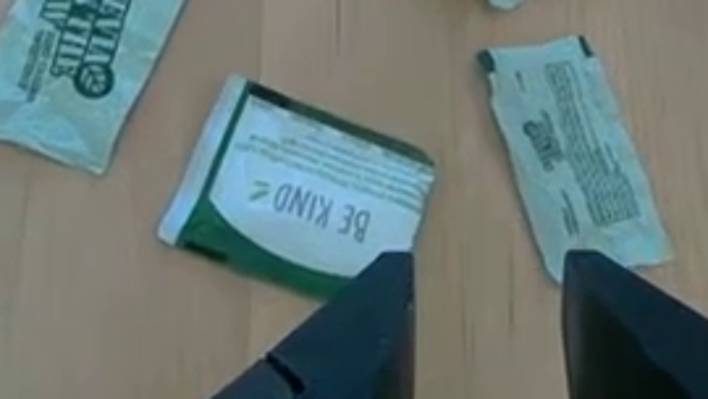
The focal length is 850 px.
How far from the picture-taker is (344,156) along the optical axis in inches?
7.53

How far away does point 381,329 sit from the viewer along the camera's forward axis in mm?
81

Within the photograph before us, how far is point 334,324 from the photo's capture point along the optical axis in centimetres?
8.3

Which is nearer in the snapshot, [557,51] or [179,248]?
[179,248]

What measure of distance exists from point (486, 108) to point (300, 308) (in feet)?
0.217

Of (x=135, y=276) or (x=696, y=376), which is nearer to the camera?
(x=696, y=376)

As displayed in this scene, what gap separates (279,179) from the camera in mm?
186

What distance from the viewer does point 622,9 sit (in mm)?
221

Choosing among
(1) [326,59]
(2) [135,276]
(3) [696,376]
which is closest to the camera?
(3) [696,376]

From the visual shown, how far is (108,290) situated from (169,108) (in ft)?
0.136

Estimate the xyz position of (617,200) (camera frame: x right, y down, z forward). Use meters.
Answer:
(0.063, 0.000, 0.202)

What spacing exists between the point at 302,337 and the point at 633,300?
3.5 cm

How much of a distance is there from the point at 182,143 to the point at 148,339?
0.140 ft

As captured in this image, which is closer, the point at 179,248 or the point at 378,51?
the point at 179,248

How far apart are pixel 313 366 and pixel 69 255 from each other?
0.380 ft

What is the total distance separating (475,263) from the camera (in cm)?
19.3

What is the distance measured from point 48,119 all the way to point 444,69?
91 millimetres

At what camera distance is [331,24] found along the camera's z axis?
202 mm

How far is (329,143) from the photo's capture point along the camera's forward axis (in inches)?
7.54

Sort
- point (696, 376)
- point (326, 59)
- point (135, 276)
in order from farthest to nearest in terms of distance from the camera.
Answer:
point (326, 59), point (135, 276), point (696, 376)

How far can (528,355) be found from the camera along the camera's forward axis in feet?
0.620

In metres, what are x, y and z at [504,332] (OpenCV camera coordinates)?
(0.034, 0.029, 0.190)

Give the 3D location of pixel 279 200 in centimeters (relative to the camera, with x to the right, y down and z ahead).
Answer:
(-1.6, 0.0, 18.5)
